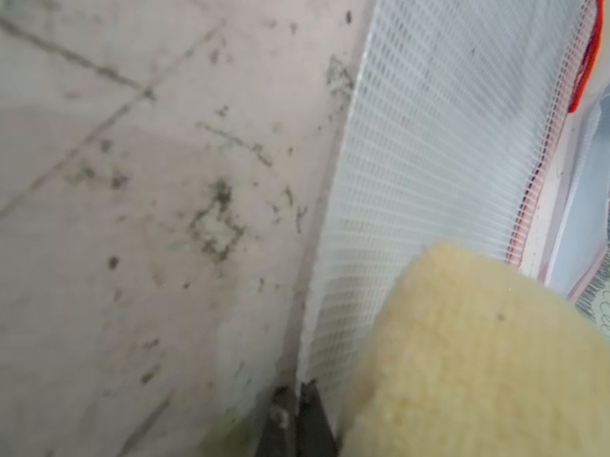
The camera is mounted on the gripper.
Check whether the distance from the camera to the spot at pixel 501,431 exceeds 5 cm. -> Yes
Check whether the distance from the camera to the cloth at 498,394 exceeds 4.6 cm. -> Yes
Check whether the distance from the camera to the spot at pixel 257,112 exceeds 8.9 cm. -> No
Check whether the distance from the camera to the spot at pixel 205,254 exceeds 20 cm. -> No
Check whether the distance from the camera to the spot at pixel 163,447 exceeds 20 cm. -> No
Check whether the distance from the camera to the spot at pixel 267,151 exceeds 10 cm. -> No
